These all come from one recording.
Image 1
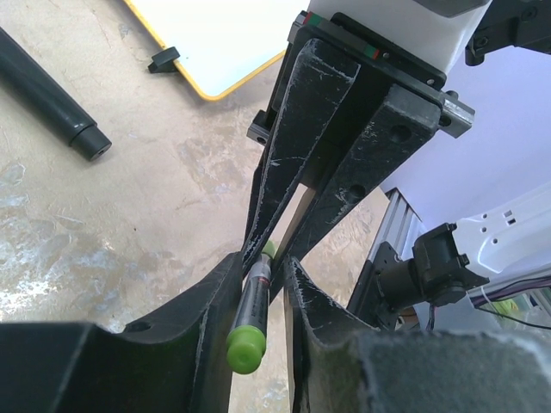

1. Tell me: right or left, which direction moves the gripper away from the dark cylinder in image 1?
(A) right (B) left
(A) right
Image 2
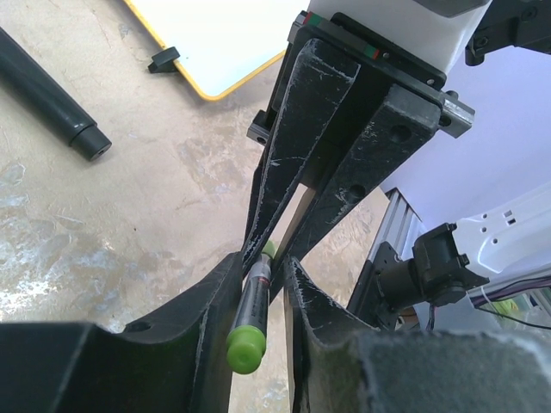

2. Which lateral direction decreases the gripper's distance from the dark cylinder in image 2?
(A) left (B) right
(A) left
